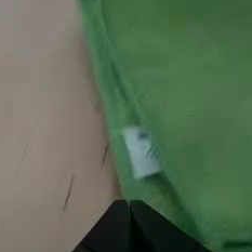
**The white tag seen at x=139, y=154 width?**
around 1 cm

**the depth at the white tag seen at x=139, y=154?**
around 13 cm

